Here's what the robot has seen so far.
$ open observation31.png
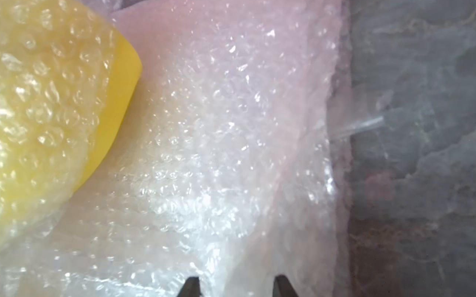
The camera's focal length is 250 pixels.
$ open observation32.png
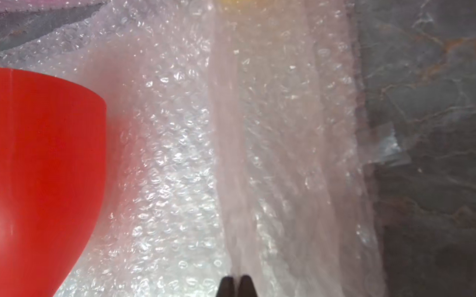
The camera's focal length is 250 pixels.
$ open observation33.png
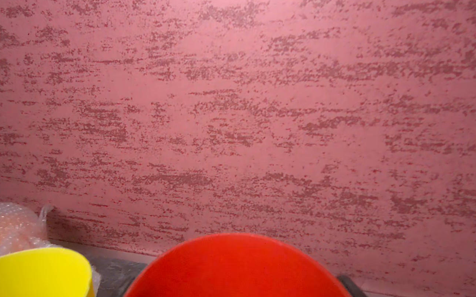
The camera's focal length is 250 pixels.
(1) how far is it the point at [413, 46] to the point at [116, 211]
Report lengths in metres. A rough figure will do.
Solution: 0.45m
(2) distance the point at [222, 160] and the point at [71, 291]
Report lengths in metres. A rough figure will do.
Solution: 0.22m
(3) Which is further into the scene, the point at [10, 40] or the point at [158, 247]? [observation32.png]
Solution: the point at [10, 40]
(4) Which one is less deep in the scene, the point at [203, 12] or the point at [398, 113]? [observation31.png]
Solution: the point at [398, 113]
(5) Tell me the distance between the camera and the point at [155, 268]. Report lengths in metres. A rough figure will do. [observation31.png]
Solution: 0.14m
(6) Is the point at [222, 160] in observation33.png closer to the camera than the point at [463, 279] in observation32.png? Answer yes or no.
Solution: no
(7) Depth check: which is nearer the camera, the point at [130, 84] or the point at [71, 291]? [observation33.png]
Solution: the point at [71, 291]
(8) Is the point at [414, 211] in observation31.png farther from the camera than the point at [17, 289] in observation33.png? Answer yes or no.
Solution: no
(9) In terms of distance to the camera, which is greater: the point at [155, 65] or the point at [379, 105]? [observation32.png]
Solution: the point at [155, 65]
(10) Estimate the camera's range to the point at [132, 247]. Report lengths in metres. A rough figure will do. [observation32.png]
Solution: 0.15m
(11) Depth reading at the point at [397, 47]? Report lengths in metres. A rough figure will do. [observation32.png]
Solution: 0.15m
